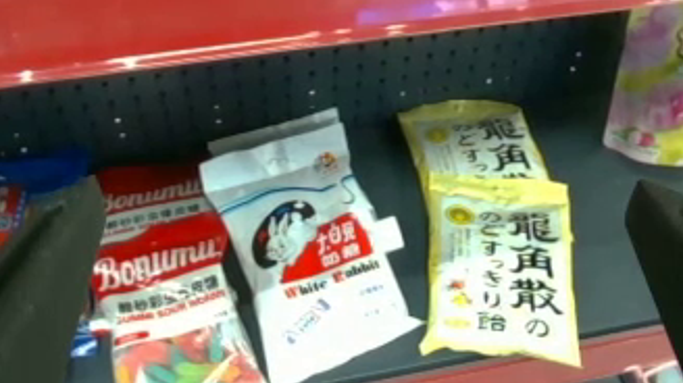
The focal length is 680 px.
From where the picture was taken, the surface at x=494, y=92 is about 75.8 cm away.
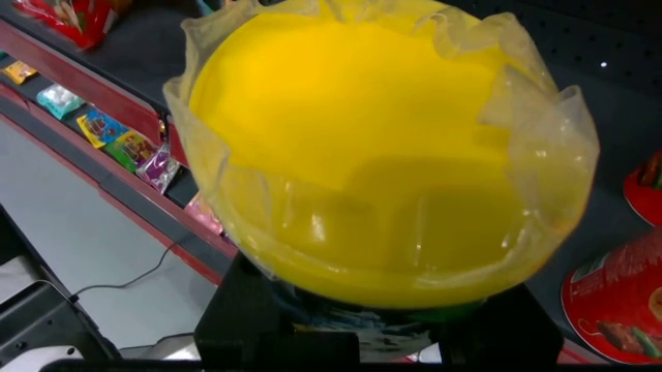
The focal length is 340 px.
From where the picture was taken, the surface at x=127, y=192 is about 125.2 cm away.
